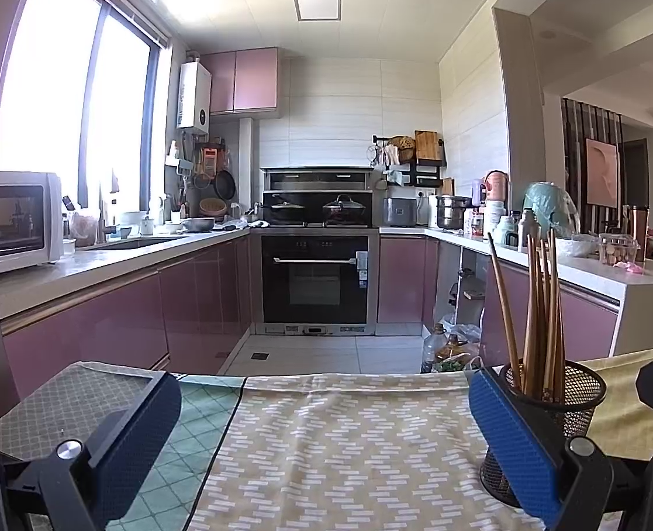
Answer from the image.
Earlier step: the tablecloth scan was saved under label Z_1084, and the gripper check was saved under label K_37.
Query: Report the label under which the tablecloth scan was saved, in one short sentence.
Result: The tablecloth scan was saved under label Z_1084.
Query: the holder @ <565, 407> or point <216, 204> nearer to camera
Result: holder @ <565, 407>
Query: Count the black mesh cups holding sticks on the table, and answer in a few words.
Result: One mesh cup
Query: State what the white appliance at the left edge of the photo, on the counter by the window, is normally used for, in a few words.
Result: Heating food
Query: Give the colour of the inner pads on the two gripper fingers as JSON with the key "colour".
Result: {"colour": "blue"}
